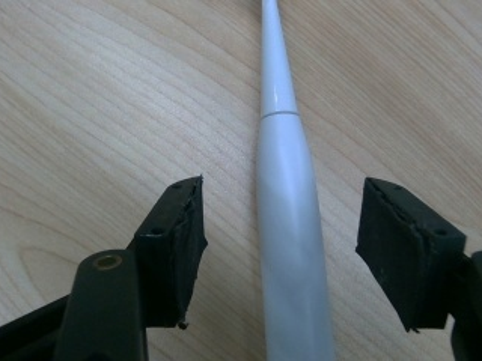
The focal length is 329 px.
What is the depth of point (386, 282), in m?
0.085
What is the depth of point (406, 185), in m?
0.149
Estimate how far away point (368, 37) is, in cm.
15.9
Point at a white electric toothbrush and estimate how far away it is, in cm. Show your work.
Position in the image: (285, 226)
Opposite edges: (257, 183), (313, 179)
Size in the image = sqrt((313 - 257)**2 + (183 - 179)**2) = 56 px
Physical size ~ 2.1 cm
Distance from the camera = focal length * physical size / size in the image = 329 * 2.1 / 56 = 12.3 cm
